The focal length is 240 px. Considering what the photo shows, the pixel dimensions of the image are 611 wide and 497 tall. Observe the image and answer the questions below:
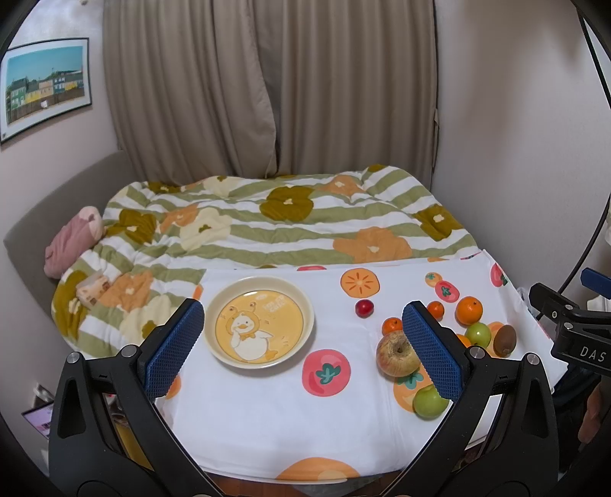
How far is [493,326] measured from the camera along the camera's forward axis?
0.326 meters

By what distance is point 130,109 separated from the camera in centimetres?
104.5

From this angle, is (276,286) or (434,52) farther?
(434,52)

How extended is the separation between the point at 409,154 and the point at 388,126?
238 millimetres

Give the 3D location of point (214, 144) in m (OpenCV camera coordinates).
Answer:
(-0.532, -0.536, 1.266)

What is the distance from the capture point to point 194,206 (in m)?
1.112

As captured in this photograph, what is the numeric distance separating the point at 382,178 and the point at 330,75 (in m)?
0.671

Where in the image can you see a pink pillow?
(73, 241)

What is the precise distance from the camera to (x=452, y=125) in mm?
1056

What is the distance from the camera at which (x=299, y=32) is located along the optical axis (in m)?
0.938

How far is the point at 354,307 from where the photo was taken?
0.419 metres

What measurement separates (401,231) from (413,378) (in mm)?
658

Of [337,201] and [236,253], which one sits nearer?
[236,253]

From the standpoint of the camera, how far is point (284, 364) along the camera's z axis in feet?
1.088

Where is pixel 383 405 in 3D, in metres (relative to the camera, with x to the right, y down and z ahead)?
(0.116, 0.248, 0.260)

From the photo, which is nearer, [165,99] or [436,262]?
[436,262]

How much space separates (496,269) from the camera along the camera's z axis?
0.417m

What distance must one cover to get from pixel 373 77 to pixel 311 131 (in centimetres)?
50.7
